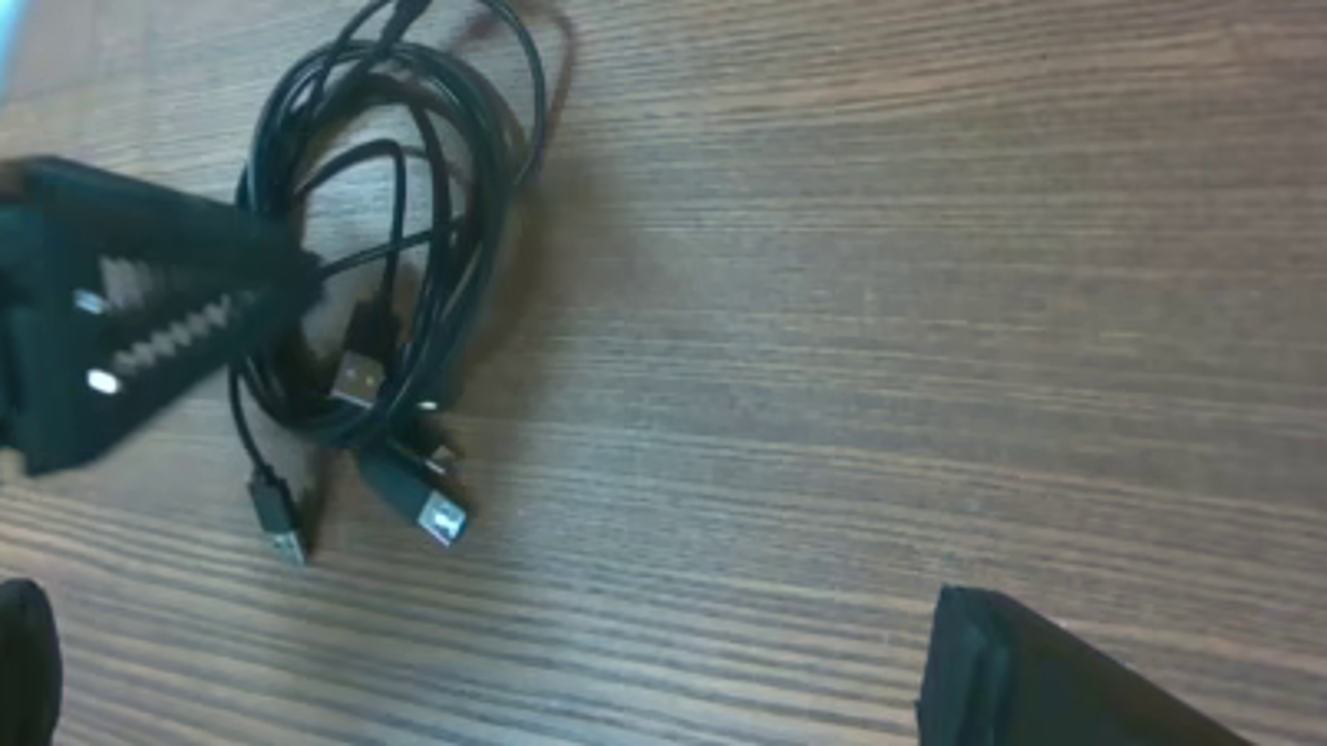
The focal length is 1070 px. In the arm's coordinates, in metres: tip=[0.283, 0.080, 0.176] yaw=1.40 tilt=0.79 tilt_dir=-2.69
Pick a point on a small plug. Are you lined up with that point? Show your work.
Small plug: pixel (265, 486)
Where the gripper would land if lowered vertically: (913, 525)
Error right in the picture ≈ -0.199 m
Error up in the picture ≈ 0.005 m
Picture right, in the arm's axes = (cos(yaw), sin(yaw)) = (cos(1.40), sin(1.40)) = (0.170, 0.985)
Picture up, in the arm's axes = (-sin(yaw), cos(yaw)) = (-0.985, 0.170)
Move = error right × picture right + error up × picture up = -0.199 × (0.170, 0.985) + 0.005 × (-0.985, 0.170) = (-0.039, -0.195) m
Target = tip + move = (0.283, 0.080) + (-0.039, -0.195) = (0.244, -0.115) m
Length of the move = √((-0.039)² + (-0.195)²) = 0.199 m
Lined up (within 0.02 m)? 0.199 ≥ 0.02, so no
